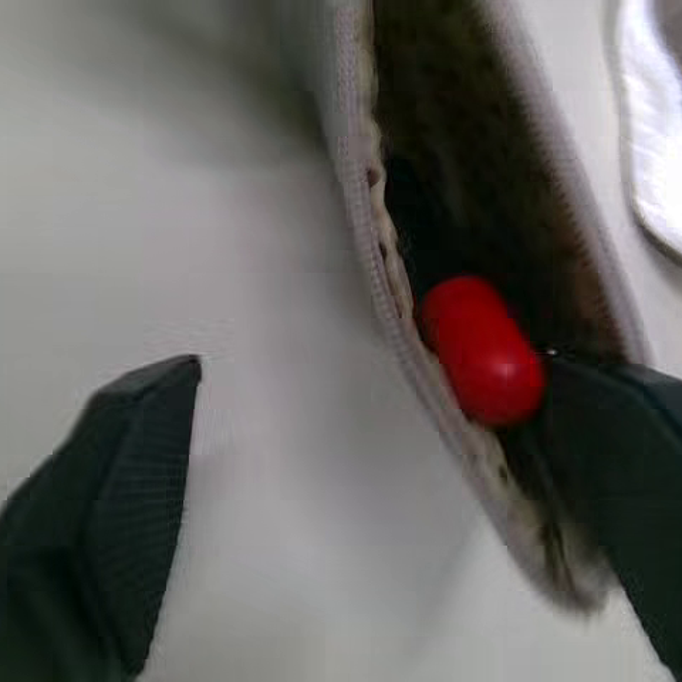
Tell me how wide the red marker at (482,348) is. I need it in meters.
0.015 meters

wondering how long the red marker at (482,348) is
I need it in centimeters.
2.9 centimeters

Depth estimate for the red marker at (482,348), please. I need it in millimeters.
97 millimeters

